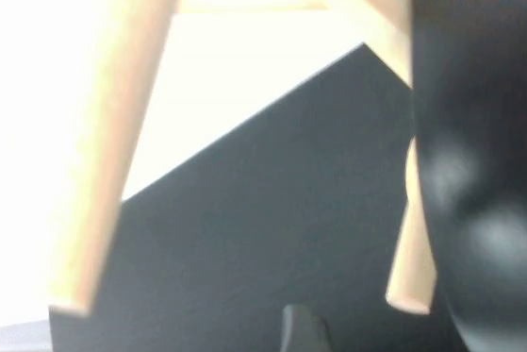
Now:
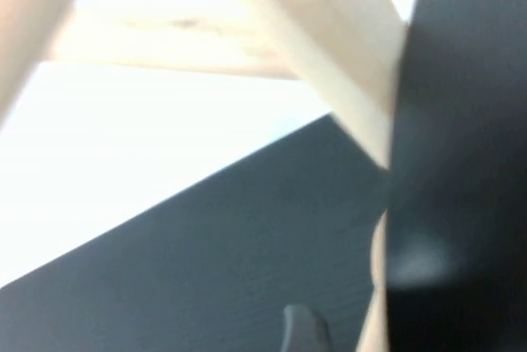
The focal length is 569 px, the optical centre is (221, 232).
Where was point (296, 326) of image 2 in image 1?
on the gripper
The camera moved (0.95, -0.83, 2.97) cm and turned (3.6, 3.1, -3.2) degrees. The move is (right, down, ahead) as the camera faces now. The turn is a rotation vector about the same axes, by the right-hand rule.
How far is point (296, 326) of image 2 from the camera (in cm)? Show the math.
In image 1: it moves with the camera, so can't triangulate
Depth ≈ 10.6 cm
